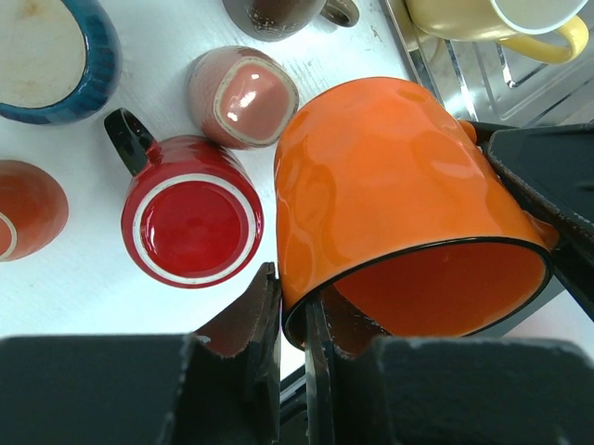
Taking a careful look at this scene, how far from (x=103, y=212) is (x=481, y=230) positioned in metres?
0.265

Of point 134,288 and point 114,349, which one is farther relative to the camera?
point 134,288

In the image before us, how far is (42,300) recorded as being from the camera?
0.284m

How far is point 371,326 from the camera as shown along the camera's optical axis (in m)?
0.081

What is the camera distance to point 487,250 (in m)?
0.144

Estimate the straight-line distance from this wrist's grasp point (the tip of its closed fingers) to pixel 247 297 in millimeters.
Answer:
48

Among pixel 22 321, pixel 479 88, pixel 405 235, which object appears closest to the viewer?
pixel 405 235

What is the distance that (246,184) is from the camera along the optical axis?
0.213 metres

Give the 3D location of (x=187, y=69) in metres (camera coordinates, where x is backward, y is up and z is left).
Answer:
(-0.255, 0.112, 0.078)

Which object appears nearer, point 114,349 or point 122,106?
point 114,349

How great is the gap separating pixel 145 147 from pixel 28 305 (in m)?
0.178

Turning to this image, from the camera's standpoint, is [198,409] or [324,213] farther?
[324,213]

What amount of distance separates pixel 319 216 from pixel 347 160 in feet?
0.064

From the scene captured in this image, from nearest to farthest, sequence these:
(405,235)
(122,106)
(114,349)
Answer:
(114,349)
(405,235)
(122,106)

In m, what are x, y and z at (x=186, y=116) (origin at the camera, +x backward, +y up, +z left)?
(-0.265, 0.082, 0.083)

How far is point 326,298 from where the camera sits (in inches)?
3.96

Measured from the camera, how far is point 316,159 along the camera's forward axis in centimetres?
11.9

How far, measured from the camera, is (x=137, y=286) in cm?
30.1

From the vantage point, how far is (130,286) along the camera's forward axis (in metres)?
0.299

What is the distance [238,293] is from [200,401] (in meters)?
0.301

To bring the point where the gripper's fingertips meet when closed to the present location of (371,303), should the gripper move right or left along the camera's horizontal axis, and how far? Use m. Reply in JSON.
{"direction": "right", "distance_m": 0.034}

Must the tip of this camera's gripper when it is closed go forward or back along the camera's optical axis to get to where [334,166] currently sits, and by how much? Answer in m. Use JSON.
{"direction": "back", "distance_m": 0.036}

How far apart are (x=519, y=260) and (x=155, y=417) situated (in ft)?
0.435

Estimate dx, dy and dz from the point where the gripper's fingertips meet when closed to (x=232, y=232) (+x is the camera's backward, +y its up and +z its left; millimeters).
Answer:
(-69, 15, 38)

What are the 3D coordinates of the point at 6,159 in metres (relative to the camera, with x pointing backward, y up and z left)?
(-0.242, 0.046, 0.197)

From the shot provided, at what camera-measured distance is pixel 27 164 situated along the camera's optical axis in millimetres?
245

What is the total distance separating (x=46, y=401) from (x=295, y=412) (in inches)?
16.74
